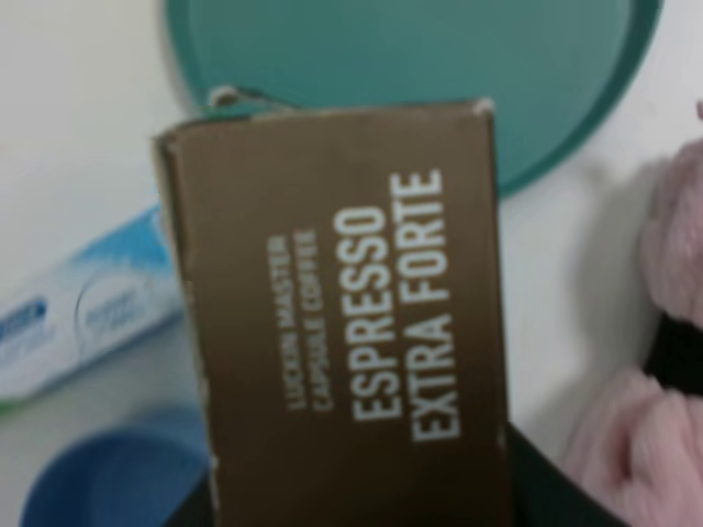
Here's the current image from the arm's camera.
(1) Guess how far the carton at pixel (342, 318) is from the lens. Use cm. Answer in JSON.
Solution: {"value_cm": 7.5}
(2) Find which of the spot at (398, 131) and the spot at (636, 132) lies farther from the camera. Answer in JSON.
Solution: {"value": "spot at (636, 132)"}
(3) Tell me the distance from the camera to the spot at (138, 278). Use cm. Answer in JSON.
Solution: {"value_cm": 32.9}
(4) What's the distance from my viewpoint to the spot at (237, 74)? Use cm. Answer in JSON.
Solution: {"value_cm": 33.4}
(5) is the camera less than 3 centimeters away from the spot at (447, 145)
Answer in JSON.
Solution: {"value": false}
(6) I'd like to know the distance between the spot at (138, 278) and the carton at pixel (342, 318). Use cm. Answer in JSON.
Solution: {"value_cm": 27.4}
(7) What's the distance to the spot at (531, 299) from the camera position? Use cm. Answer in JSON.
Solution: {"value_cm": 31.6}
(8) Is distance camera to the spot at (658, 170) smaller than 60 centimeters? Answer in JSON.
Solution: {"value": true}
